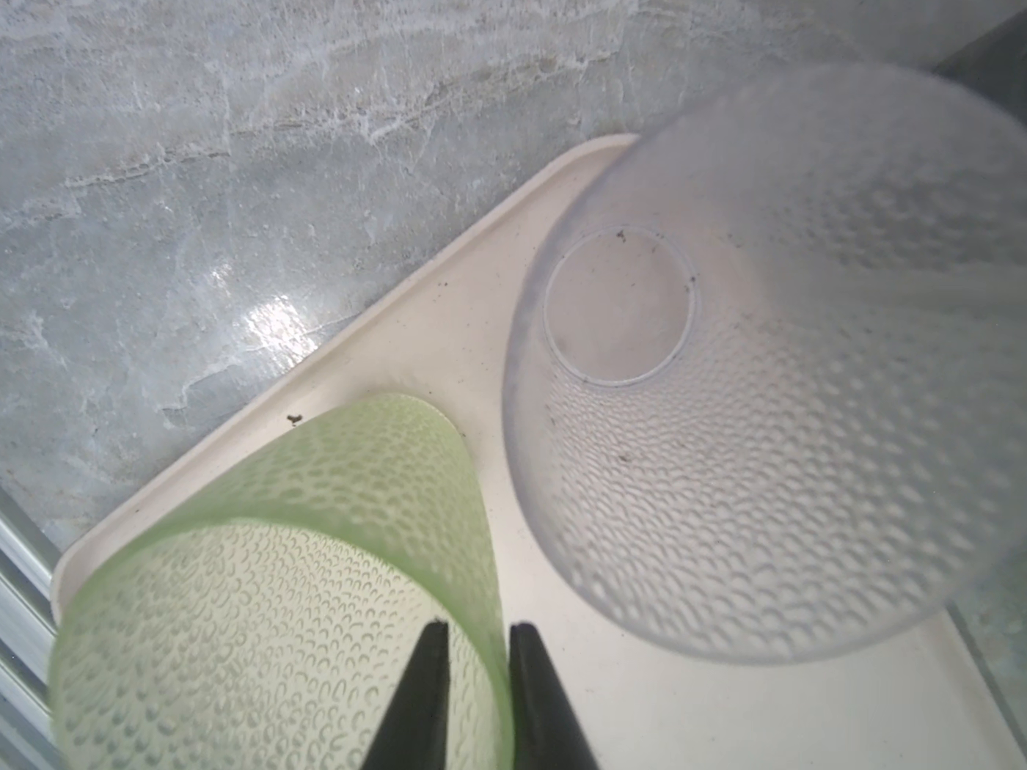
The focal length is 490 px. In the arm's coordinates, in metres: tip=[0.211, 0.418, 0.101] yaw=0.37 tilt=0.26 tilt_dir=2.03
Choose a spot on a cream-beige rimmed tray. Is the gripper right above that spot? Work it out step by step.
Cream-beige rimmed tray: pixel (871, 728)
Spot straight below the gripper: (481, 470)
Error right in the image: about 0.154 m
Error up in the image: about -0.101 m
Image right, in the arm's axes = (cos(yaw), sin(yaw)) = (cos(0.37), sin(0.37)) = (0.932, 0.362)
Image up, in the arm's axes = (-sin(yaw), cos(yaw)) = (-0.362, 0.932)
Move = error right * image right + error up * image up = 0.154 * (0.932, 0.362) + (-0.101) * (-0.362, 0.932) = (0.180, -0.038) m
New position = tip + move = (0.211, 0.418) + (0.180, -0.038) = (0.391, 0.380) m
Length of the move = sqrt(0.180^2 + (-0.038)^2) = 0.184 m
Lined up (within 0.02 m)? 0.184 >= 0.02, so no
